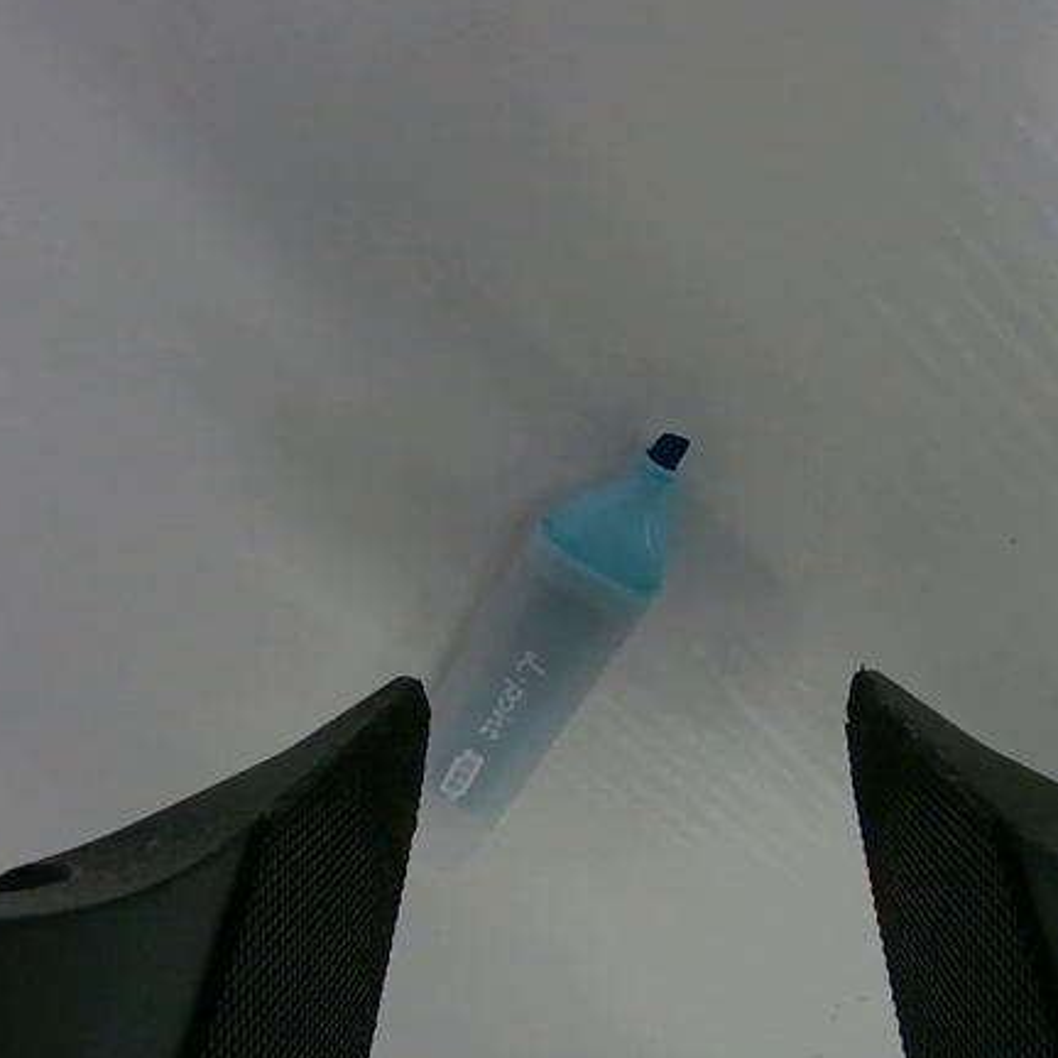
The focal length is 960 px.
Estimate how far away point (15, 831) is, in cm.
22.4
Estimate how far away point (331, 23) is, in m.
0.137
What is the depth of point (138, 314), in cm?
16.1
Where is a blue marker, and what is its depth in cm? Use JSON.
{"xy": [537, 647], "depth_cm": 16.9}
